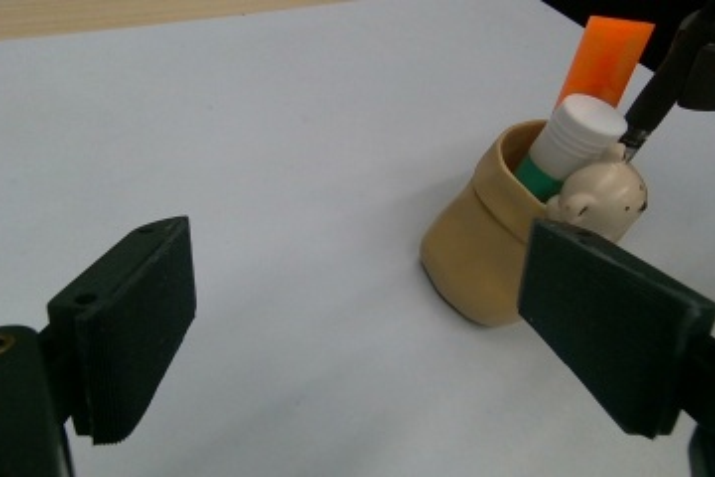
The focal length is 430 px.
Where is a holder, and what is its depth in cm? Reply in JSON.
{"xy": [475, 239], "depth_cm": 19.9}
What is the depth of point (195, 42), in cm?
33.2
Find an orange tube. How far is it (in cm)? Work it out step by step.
Location: (604, 60)
Endpoints: (577, 53), (630, 74)
Apparent span = √((630 − 577)² + (74 − 53)²) = 57 px
Physical span ≈ 2.5 cm
Distance from the camera = focal length × physical span / apparent span = 430 × 2.5 / 57 = 18.9 cm
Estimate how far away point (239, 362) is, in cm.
18.8
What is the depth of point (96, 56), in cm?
29.8
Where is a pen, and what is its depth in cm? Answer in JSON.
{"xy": [650, 98], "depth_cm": 16.6}
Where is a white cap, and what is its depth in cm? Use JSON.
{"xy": [578, 128], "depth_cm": 16.3}
